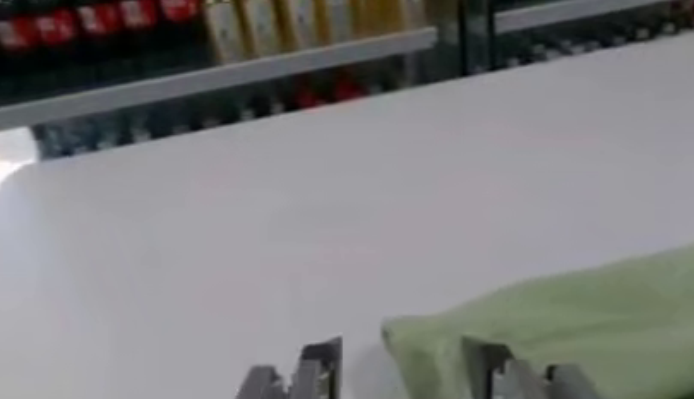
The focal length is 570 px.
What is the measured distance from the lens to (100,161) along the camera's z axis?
0.578m

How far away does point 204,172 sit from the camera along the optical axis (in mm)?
525

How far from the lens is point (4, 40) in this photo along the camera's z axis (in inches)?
39.74

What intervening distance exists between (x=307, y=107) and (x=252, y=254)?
83.7 centimetres

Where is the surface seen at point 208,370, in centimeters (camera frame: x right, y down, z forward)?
(-7.6, 9.3, 30.8)

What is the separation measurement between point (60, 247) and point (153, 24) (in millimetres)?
711

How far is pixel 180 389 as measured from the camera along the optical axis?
299 mm

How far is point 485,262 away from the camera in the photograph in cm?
35.4

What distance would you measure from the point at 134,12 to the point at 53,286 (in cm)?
76.3

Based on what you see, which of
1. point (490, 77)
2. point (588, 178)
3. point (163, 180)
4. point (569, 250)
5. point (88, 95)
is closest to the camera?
point (569, 250)

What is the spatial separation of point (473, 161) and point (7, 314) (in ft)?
1.180

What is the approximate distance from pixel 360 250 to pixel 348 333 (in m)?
0.079

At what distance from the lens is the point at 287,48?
1.119m

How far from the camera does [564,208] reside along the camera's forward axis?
39.5 centimetres

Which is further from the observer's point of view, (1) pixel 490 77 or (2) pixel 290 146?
(1) pixel 490 77

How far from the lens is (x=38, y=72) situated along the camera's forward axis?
105.5cm

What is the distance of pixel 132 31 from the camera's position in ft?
3.435

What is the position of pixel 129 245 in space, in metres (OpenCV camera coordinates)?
(-0.165, 0.035, 0.434)

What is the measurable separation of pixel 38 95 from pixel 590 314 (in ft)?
3.501

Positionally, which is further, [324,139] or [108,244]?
[324,139]

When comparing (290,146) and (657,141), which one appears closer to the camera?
(657,141)

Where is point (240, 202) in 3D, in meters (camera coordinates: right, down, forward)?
(-0.086, 0.003, 0.465)

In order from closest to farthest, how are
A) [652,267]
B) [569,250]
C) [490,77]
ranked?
[652,267]
[569,250]
[490,77]
